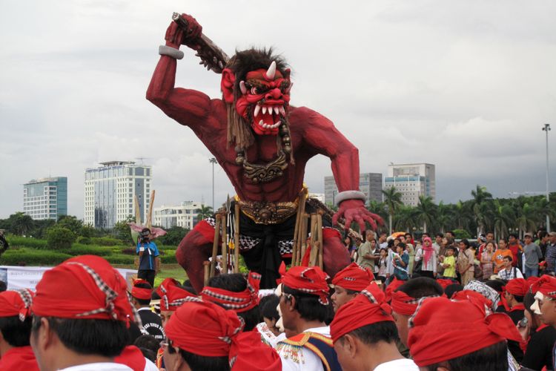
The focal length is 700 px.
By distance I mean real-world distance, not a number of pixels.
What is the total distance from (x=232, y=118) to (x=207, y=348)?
3.24 metres

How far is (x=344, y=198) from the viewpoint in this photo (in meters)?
5.54

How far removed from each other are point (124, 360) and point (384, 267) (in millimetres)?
12204

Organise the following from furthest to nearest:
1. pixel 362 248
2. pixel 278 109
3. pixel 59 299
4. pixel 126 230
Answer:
pixel 126 230
pixel 362 248
pixel 278 109
pixel 59 299

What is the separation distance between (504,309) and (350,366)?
4231 millimetres

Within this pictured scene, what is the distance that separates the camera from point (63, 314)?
2092mm

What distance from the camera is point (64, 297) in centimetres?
210

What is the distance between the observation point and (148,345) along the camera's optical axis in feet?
15.1

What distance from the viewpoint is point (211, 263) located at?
247 inches

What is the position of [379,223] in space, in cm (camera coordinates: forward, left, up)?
(541, -78, -29)

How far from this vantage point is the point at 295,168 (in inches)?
234

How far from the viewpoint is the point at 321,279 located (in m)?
4.02

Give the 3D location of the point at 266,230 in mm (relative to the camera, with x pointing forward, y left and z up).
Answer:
(6176, 101, -394)

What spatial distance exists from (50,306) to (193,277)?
425 cm

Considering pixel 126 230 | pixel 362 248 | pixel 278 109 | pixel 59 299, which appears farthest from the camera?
pixel 126 230

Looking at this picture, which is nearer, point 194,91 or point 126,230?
point 194,91

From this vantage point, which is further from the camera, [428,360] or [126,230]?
[126,230]

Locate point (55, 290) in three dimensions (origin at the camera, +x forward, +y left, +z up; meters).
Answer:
(2.11, 0.67, -0.32)

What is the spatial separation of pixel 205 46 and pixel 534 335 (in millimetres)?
3408

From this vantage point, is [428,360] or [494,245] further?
[494,245]

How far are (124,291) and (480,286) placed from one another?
9.40ft

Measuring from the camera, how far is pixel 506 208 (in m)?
63.2

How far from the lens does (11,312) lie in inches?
120
